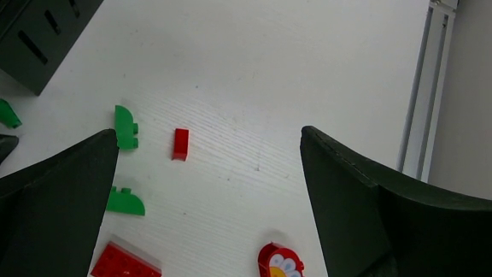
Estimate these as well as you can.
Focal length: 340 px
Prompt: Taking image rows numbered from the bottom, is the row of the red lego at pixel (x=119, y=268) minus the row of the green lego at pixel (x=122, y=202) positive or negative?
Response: negative

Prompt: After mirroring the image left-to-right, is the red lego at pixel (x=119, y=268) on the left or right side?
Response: right

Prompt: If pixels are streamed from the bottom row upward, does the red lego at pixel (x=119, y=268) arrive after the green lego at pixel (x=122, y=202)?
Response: no

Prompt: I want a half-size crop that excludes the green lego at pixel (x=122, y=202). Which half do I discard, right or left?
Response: left

